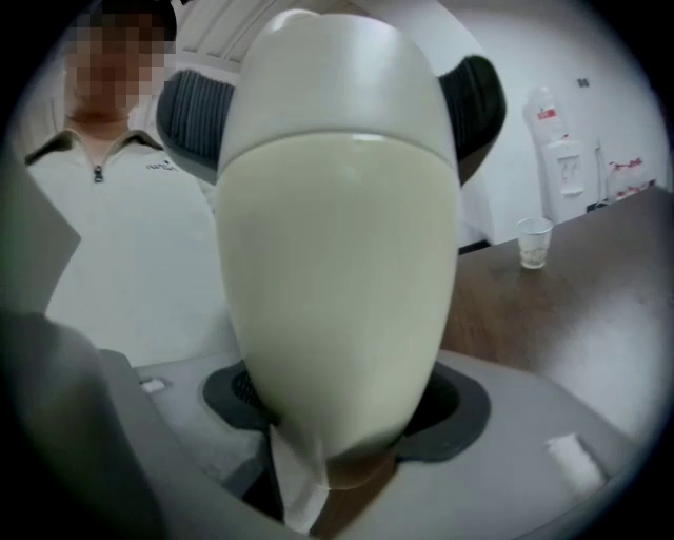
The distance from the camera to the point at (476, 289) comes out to 26.3 centimeters.
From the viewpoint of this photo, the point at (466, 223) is 116.9 centimeters away.
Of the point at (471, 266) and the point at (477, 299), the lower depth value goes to the point at (477, 299).
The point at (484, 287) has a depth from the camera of 25.3 centimeters.
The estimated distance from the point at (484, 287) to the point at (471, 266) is 8.4 centimeters.
